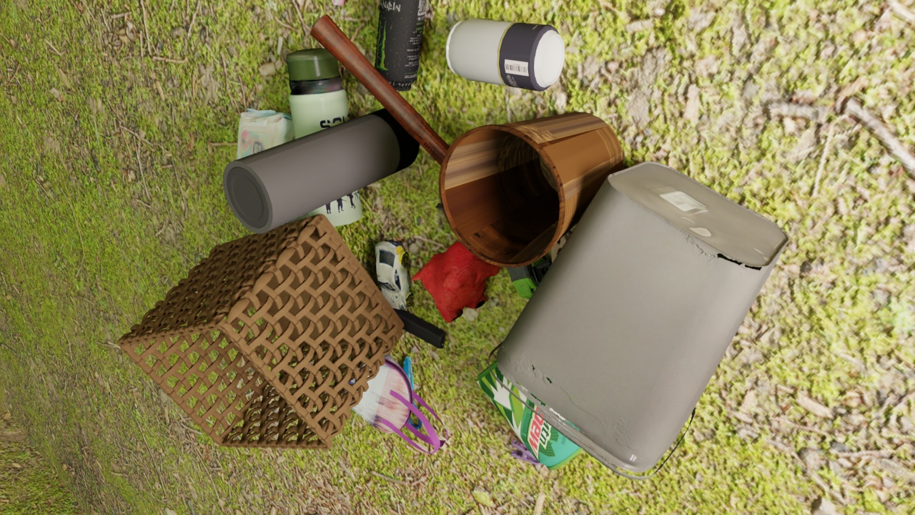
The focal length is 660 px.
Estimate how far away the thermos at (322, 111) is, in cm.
89.1
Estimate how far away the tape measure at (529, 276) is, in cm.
76.6
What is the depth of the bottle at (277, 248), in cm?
105.2
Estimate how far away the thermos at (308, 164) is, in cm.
78.1
